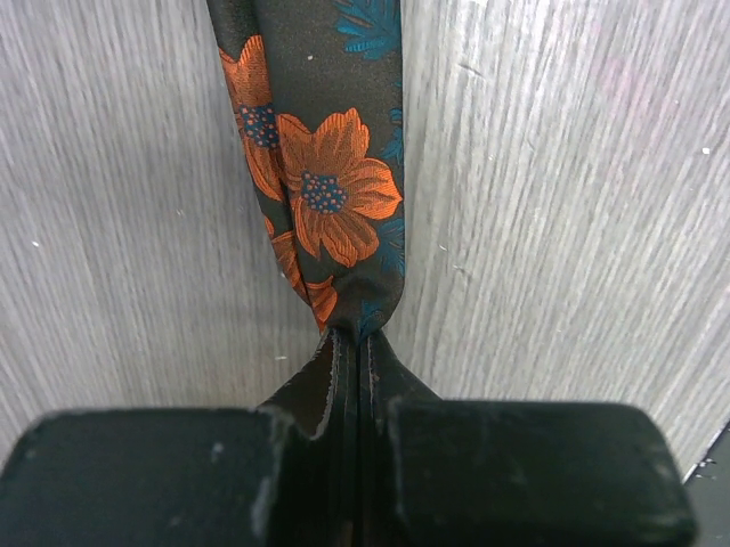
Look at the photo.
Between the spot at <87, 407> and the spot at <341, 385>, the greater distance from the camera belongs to the spot at <87, 407>.
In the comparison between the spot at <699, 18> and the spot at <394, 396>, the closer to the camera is the spot at <394, 396>.
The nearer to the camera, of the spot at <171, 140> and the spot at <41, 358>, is the spot at <171, 140>.
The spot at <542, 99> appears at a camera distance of 115 millimetres.
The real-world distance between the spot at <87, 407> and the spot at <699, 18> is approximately 231 millimetres.
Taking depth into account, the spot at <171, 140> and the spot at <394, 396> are 91 millimetres apart.
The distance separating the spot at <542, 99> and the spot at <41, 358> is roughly 187 millimetres.
